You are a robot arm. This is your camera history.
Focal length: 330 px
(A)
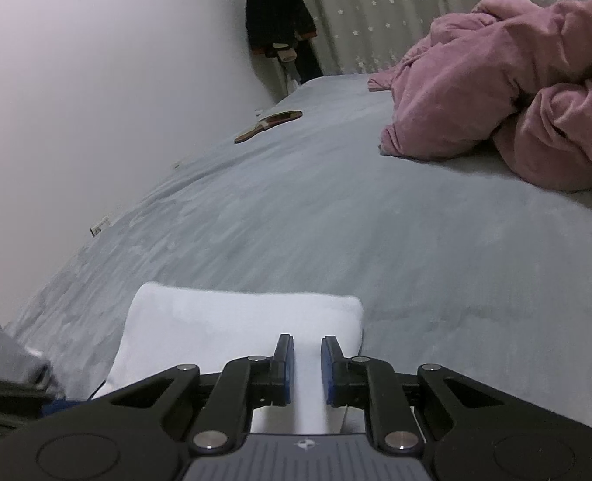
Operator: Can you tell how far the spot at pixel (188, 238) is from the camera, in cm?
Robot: approx. 39.2 centimeters
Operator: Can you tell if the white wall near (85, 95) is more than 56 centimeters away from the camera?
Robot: yep
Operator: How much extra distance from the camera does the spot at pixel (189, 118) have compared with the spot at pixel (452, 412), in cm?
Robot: approx. 152.6 centimeters
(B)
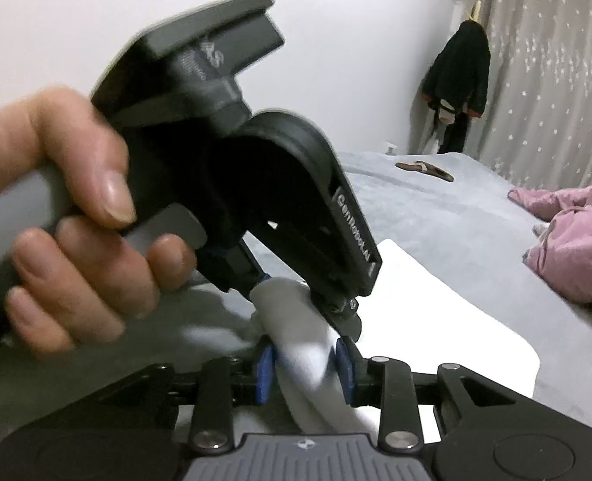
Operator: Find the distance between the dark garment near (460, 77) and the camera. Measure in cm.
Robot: approx. 180.7 centimeters
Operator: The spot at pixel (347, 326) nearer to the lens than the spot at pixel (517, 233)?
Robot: yep
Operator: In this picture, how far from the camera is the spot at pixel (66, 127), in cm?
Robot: approx. 7.5 centimeters
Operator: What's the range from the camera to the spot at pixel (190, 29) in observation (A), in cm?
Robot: approx. 153.9 centimeters
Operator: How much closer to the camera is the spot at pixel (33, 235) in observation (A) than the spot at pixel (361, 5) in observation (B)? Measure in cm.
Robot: 48.6 centimeters
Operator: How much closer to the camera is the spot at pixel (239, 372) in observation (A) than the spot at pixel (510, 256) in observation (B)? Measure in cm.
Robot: 36.3 centimeters
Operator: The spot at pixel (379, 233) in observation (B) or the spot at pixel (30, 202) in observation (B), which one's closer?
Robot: the spot at pixel (30, 202) in observation (B)
